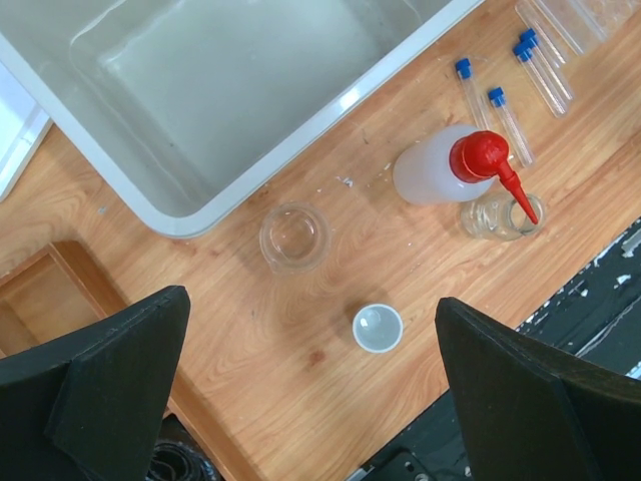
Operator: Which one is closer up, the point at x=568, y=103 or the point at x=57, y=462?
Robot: the point at x=57, y=462
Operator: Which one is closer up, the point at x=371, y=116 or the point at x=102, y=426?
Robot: the point at x=102, y=426
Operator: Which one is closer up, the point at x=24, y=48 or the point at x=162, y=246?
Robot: the point at x=24, y=48
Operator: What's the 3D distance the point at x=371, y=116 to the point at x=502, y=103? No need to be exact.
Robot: 13 cm
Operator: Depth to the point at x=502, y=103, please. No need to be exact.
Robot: 42 cm
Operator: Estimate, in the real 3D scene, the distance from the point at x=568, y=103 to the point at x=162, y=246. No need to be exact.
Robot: 42 cm
